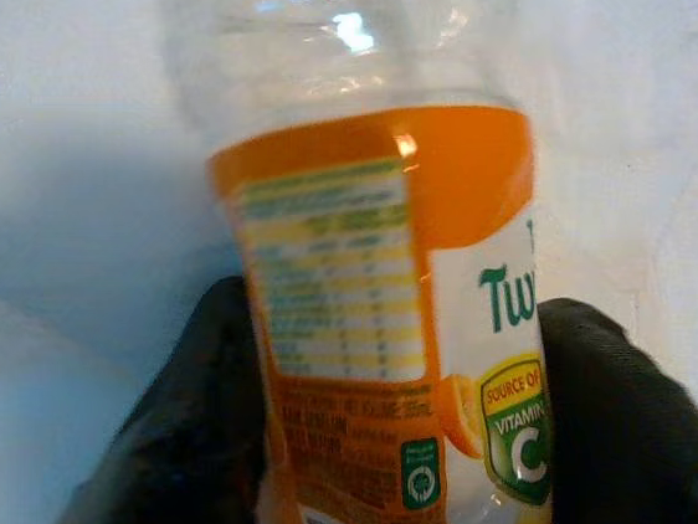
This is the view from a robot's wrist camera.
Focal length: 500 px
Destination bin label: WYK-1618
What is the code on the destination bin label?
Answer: WYK-1618
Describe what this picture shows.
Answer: A clear plastic bottle with an orange and white wraparound label is held between two dark gripper fingers against a pale background.
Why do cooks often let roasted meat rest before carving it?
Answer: Resting helps the meat hold on to its juices when it is cut.
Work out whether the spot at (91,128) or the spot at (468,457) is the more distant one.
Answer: The spot at (91,128) is further away.
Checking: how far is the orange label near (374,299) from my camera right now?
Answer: Around 6.1 centimeters.
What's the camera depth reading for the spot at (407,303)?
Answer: Estimated at 6.1 centimeters.
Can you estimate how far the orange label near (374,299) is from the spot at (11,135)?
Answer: ~6.5 centimeters
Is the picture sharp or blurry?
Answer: It is rather blurry, and the small print on the bottle is hard to read.
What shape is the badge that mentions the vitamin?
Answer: It is shaped like a shield.
